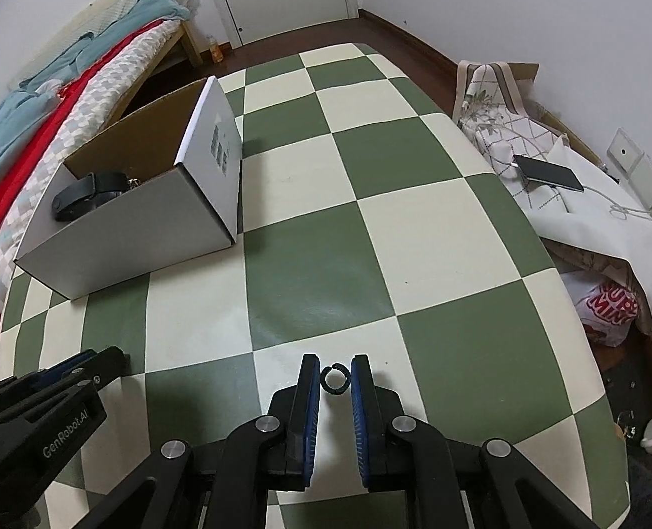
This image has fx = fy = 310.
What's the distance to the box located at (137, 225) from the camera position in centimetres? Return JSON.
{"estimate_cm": 15.3}

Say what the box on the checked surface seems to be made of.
Cardboard

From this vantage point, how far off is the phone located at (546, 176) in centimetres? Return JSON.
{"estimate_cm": 45.7}

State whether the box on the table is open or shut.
Open

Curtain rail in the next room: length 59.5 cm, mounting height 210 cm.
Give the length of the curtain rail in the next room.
The curtain rail in the next room is 59.5 cm long.

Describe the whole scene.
A robot gripper holds a small black ring over a table with a green-and-cream checked surface, and another black robot arm is at the lower left. A box with a black strap-like item over its edge sits on the left of the table. A bed with red and blue fabrics is in the background, and a dark phone-like device lies on white material to the right.

